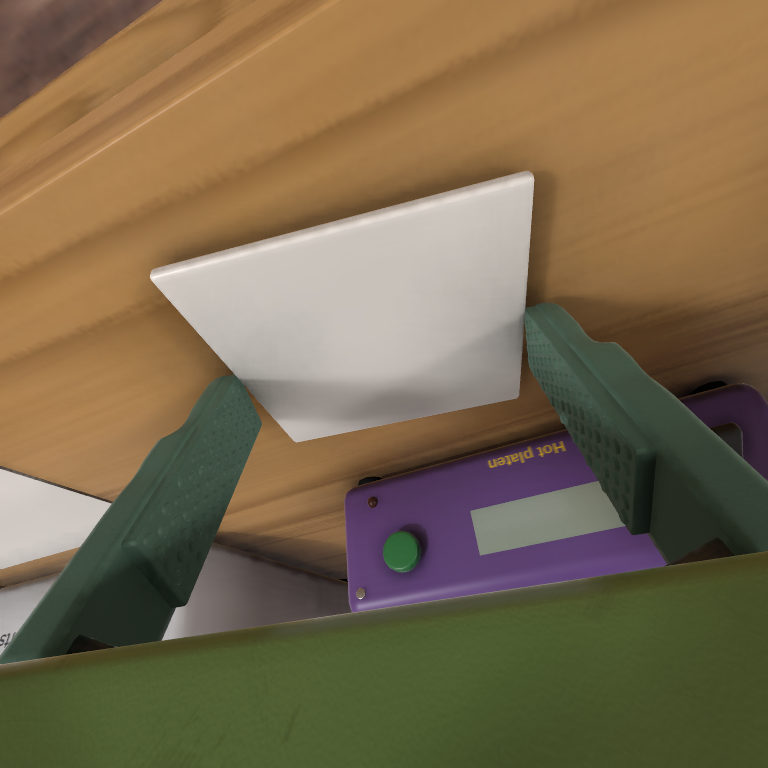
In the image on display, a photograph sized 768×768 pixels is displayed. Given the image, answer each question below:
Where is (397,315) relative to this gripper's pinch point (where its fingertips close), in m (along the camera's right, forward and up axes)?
(0.004, -0.020, 0.015)

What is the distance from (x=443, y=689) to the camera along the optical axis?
3.9cm

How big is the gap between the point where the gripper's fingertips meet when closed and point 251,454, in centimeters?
9.5

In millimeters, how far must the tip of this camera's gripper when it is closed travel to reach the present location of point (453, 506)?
94

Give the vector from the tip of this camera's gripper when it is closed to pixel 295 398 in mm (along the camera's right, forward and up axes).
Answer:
(-32, 9, -11)

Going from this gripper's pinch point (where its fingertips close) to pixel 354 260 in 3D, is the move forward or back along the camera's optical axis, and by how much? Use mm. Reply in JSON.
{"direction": "back", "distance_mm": 38}

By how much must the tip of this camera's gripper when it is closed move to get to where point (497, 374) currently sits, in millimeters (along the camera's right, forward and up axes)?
(41, 10, -2)

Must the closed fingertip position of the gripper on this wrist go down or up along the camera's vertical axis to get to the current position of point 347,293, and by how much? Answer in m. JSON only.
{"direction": "up", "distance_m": 0.019}

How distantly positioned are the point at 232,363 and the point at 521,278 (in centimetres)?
9.0

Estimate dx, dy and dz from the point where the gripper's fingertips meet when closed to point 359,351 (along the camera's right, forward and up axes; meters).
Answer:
(-0.007, -0.009, 0.005)

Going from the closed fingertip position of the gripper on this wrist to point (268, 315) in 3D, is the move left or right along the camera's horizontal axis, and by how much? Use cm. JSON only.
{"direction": "left", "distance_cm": 3.2}

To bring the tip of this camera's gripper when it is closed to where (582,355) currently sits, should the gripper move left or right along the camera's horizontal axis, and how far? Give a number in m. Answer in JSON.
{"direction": "right", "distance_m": 0.047}

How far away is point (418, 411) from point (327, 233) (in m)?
0.09

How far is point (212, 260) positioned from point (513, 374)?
10.6cm

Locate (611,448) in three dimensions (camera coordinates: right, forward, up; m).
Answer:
(0.044, 0.083, -0.012)

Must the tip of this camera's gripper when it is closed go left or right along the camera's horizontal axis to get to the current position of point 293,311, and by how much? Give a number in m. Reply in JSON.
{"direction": "left", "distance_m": 0.025}

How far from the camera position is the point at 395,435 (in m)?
0.20

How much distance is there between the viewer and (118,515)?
0.09 meters

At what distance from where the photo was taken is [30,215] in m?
0.10

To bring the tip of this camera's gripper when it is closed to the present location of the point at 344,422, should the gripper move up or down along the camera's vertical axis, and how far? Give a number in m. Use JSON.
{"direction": "down", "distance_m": 0.021}
